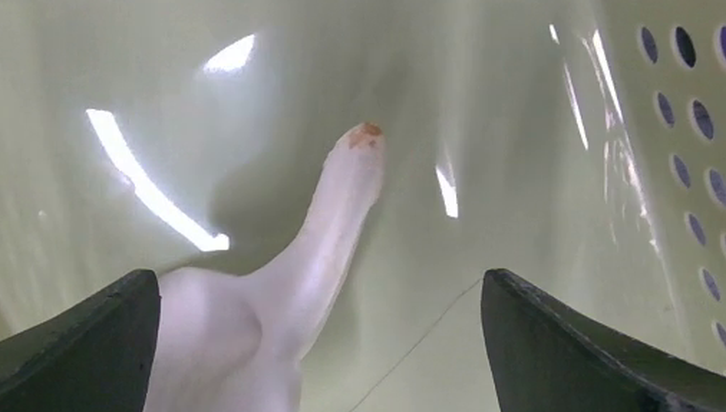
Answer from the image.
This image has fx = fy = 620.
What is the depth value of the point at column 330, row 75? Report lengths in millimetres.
Roughly 163 mm from the viewpoint.
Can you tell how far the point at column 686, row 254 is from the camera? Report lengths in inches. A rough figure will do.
It's roughly 6 in from the lens.
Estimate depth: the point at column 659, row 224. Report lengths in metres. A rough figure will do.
Estimated at 0.17 m.
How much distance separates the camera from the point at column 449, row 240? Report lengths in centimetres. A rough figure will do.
Its depth is about 17 cm.
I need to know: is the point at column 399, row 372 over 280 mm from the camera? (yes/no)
no
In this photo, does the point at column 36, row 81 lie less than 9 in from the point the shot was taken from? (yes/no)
yes
